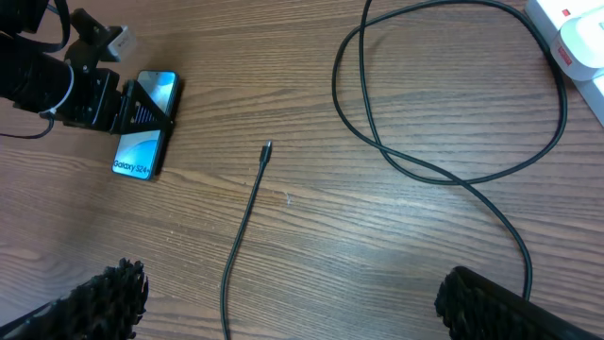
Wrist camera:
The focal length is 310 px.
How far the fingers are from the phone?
15.8 in
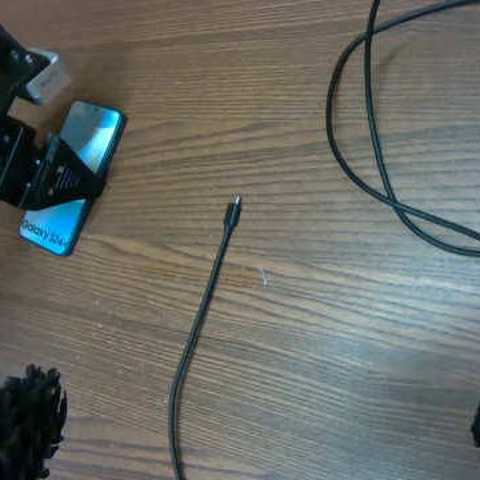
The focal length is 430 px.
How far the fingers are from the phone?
16.7 in
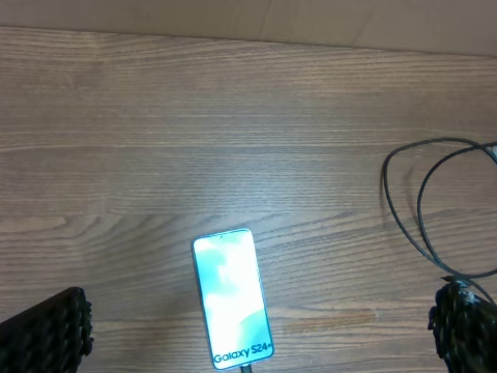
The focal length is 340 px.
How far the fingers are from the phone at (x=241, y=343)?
13.6 in
